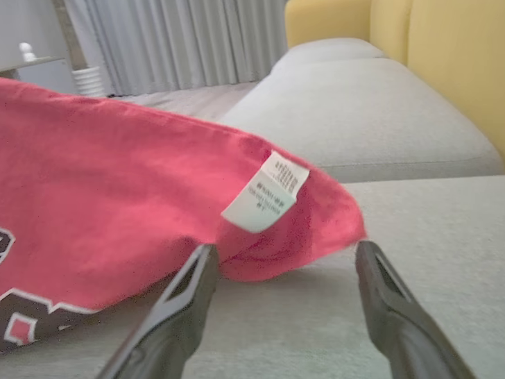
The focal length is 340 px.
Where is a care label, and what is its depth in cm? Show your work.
Position in the image: (266, 190)
Endpoints: (242, 228), (294, 164)
Span in the image = √((294 − 242)² + (228 − 164)²) = 82 px
Physical span ≈ 4.7 cm
Depth = focal length × physical span / span in the image = 340 × 4.7 / 82 = 19.5 cm
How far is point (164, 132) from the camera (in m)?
0.21
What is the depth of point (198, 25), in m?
3.29
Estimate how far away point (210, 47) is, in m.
3.38
